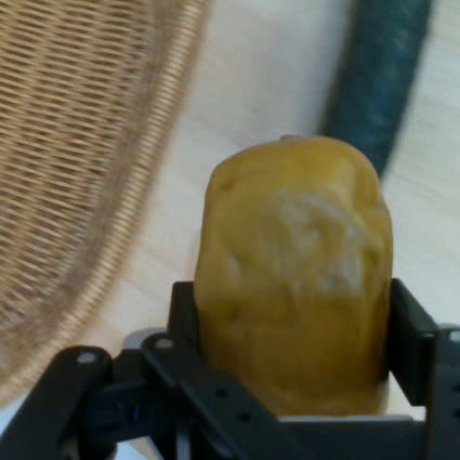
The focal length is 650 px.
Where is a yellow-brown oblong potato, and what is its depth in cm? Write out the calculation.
Position in the image: (292, 270)
Opposite edges: (196, 271), (389, 279)
Size in pixels = √((389 − 196)² + (279 − 271)²) = 193 px
Actual size ≈ 4.6 cm
Depth = focal length × actual size ÷ size in pixels = 650 × 4.6 ÷ 193 = 15.5 cm
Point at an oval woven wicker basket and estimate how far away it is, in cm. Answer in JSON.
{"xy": [2, 78], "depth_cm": 39.7}
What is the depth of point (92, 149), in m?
0.37
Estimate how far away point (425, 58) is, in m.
0.34
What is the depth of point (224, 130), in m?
0.36
